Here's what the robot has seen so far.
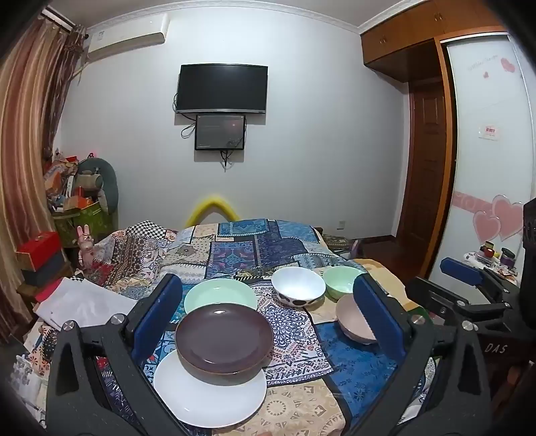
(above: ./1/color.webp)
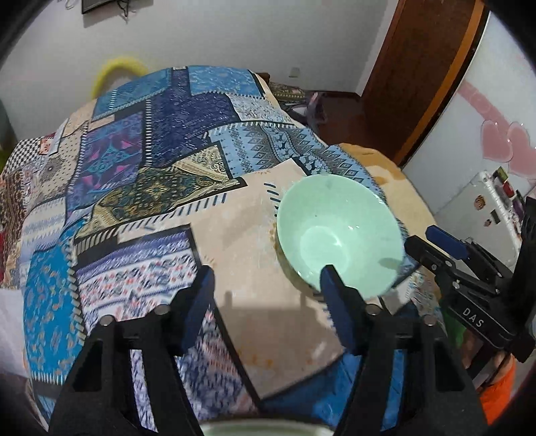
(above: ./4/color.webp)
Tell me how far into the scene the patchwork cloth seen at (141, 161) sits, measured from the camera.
Along the camera's viewing axis, the patchwork cloth seen at (141, 161) is 0.35 m out.

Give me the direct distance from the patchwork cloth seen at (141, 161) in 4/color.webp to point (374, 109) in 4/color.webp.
The patchwork cloth seen at (141, 161) in 4/color.webp and point (374, 109) in 4/color.webp sit about 2.04 m from each other.

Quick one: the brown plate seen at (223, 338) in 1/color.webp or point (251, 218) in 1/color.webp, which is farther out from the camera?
Ranking point (251, 218) in 1/color.webp and the brown plate seen at (223, 338) in 1/color.webp by depth, the farther comes out as point (251, 218) in 1/color.webp.

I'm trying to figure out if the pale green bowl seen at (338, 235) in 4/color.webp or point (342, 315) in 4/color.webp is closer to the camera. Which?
Between the pale green bowl seen at (338, 235) in 4/color.webp and point (342, 315) in 4/color.webp, the one closer to the camera is point (342, 315) in 4/color.webp.

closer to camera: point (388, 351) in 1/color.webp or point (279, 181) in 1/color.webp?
Measured from the camera, the closer of point (388, 351) in 1/color.webp and point (279, 181) in 1/color.webp is point (388, 351) in 1/color.webp.

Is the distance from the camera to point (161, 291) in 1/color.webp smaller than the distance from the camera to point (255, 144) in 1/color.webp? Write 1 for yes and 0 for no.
1

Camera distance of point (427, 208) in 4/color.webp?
The z-distance from the camera to point (427, 208) in 4/color.webp is 0.26 m.

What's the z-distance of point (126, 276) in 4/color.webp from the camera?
The depth of point (126, 276) in 4/color.webp is 0.17 m.

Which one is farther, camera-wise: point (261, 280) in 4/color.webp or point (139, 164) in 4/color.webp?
Ranking point (261, 280) in 4/color.webp and point (139, 164) in 4/color.webp by depth, the farther comes out as point (139, 164) in 4/color.webp.

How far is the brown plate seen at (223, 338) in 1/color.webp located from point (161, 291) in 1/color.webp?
Going straight from the brown plate seen at (223, 338) in 1/color.webp to point (161, 291) in 1/color.webp covers 0.33 m.

